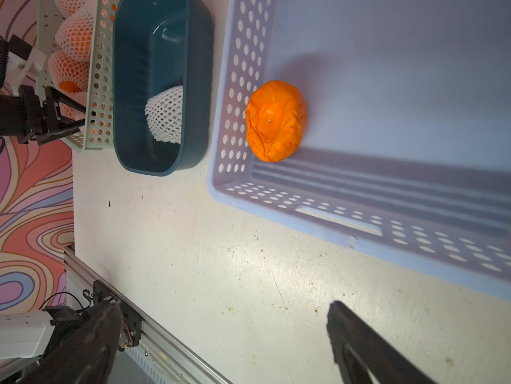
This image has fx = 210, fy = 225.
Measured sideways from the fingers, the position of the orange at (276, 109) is five centimetres to the right.
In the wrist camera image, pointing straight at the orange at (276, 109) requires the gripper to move up.
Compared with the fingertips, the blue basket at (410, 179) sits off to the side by seventeen centimetres to the right.
